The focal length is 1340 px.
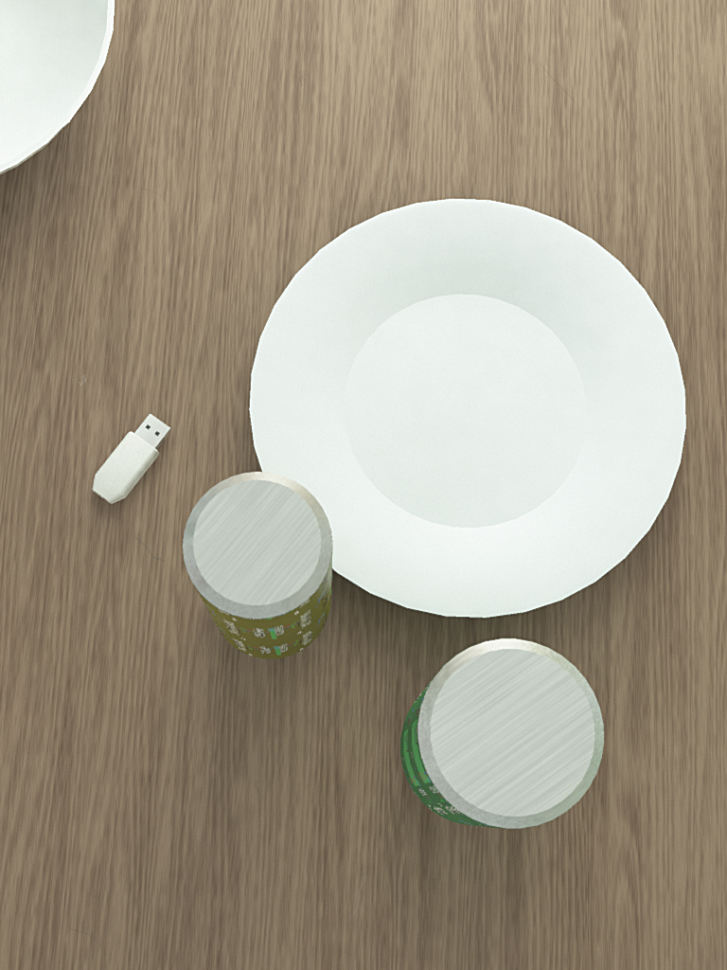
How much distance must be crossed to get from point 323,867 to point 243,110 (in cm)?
36.0

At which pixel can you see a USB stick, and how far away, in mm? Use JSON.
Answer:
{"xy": [130, 460], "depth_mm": 605}

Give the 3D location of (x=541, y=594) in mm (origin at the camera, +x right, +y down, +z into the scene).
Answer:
(78, 48, 588)

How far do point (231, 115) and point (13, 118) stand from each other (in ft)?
0.344

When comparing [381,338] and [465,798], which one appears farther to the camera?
[381,338]

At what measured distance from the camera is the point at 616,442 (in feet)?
2.009

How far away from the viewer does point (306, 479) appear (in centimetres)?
60.1

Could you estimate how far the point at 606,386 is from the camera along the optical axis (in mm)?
621

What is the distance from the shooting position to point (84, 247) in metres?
0.638

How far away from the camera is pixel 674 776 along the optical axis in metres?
0.587

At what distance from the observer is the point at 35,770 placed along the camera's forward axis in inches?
22.82

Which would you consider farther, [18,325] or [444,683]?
[18,325]

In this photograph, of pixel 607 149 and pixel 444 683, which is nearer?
pixel 444 683

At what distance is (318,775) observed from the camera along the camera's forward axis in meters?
0.583

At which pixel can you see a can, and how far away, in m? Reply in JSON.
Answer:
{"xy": [261, 563], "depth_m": 0.468}

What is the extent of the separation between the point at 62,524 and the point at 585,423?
24.4 centimetres

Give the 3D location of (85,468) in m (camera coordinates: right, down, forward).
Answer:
(-0.127, -0.008, 0.612)

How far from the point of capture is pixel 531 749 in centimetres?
46.8

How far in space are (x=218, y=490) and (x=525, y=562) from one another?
176 millimetres
